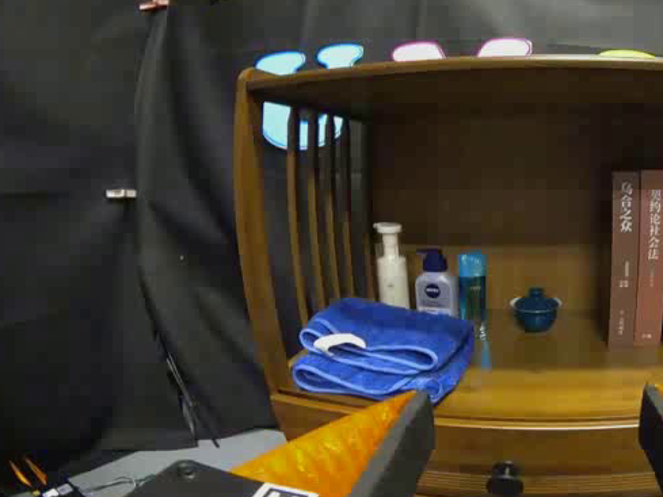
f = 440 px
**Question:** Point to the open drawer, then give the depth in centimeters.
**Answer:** The camera can't see the open drawer from here.

**Question:** Let me know the depth of the point at <274, 336>.
**Answer:** Approximately 50.6 centimetres

**Question:** At which pixel can you see the wooden cabinet, and how far away, in centimeters?
**Answer:** <250, 255>, 47.2 centimetres

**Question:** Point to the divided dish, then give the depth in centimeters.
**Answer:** The camera can't see the divided dish from here.

**Question:** So which is further, the point at <422, 46> or the point at <521, 328>?
**Answer:** The point at <422, 46>

